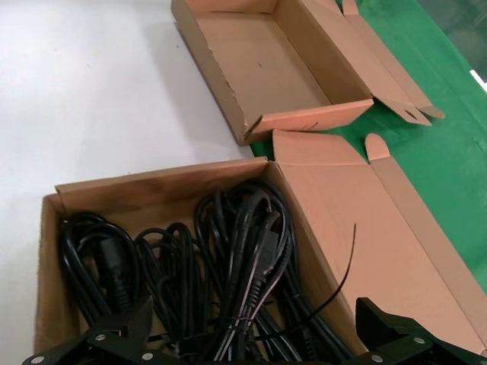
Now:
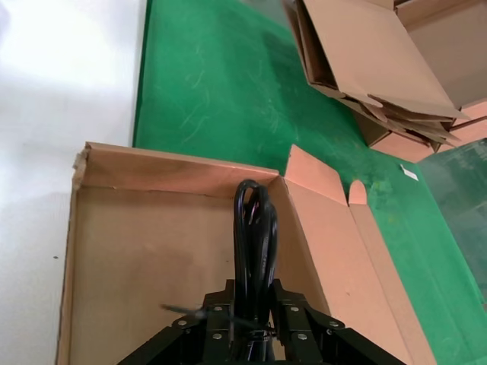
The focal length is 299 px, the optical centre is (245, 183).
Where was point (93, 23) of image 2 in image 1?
out of view
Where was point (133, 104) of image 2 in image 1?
out of view
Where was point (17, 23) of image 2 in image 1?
out of view
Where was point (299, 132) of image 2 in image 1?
out of view
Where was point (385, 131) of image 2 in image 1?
out of view
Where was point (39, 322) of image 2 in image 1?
[183, 68]
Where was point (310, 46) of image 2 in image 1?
out of view
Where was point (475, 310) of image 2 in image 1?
[462, 73]
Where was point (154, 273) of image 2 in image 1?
[229, 47]
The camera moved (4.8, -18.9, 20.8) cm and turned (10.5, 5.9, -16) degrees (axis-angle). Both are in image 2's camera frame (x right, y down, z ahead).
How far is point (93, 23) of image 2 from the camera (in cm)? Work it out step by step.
Same point in image 1: out of view, so can't triangulate
Estimated depth ~ 36.4 cm
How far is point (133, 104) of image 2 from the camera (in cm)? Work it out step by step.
Same point in image 1: out of view, so can't triangulate
Estimated depth ~ 33.1 cm
